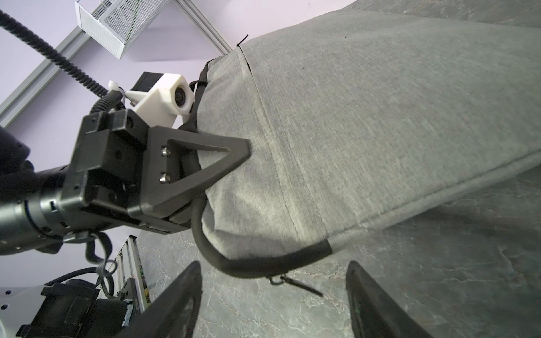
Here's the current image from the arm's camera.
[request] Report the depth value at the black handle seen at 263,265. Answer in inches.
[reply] 3.9 in
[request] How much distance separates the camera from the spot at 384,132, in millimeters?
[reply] 113 mm
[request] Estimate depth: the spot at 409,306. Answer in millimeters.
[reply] 145 mm
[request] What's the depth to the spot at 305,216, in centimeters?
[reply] 10.4 cm
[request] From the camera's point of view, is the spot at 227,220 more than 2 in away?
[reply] Yes
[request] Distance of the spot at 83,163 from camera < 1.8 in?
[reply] No
